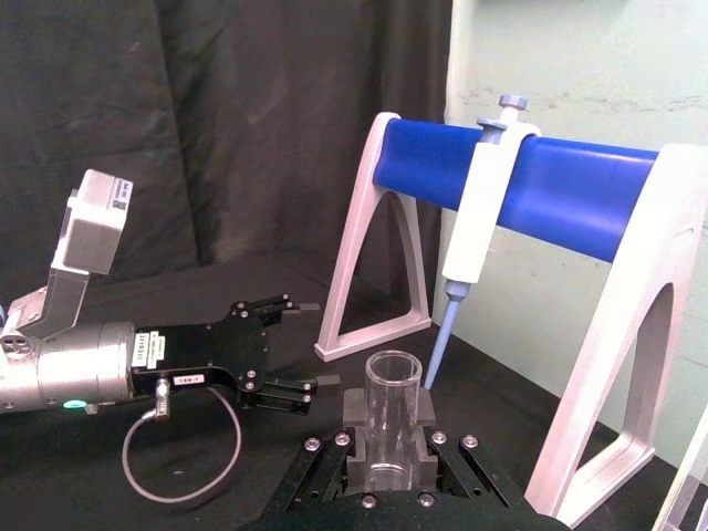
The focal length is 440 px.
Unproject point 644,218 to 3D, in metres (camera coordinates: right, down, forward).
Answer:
(0.165, -0.027, 0.245)

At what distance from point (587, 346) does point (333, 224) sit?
0.607 m

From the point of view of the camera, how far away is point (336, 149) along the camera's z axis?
2.557ft

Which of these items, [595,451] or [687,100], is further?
[687,100]

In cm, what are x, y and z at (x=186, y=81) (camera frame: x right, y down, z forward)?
(-24.5, -27.2, 63.5)

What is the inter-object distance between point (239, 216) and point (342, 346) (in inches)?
13.71

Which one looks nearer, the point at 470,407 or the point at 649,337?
the point at 649,337

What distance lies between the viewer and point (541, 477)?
0.968ft

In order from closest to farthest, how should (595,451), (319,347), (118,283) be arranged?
(595,451), (319,347), (118,283)

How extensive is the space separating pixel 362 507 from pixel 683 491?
0.281 metres

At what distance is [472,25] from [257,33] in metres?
0.380

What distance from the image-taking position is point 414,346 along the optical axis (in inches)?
22.08

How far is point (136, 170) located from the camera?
64.1 cm

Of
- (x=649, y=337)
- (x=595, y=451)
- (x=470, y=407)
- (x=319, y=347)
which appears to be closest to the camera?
(x=649, y=337)

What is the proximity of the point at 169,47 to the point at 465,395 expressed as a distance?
1.977ft

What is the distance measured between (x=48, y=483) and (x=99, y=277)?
395 mm

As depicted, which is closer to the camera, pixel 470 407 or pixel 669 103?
pixel 470 407

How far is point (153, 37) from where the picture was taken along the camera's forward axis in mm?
588

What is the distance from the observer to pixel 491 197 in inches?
12.22

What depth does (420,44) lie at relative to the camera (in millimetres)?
742

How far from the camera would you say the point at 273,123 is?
719 mm

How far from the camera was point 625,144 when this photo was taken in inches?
24.31

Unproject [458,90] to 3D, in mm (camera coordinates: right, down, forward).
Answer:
(199, -334, 822)
